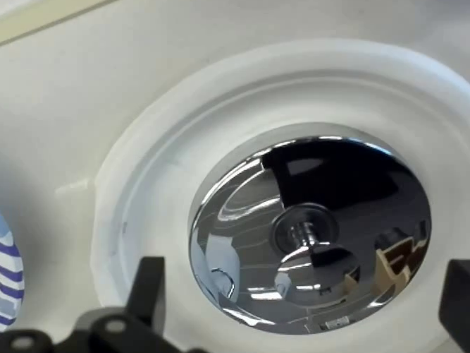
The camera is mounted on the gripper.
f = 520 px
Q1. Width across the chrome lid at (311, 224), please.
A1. Probably around 12.9 cm.

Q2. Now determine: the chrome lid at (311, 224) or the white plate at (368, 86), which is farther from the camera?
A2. The chrome lid is further away.

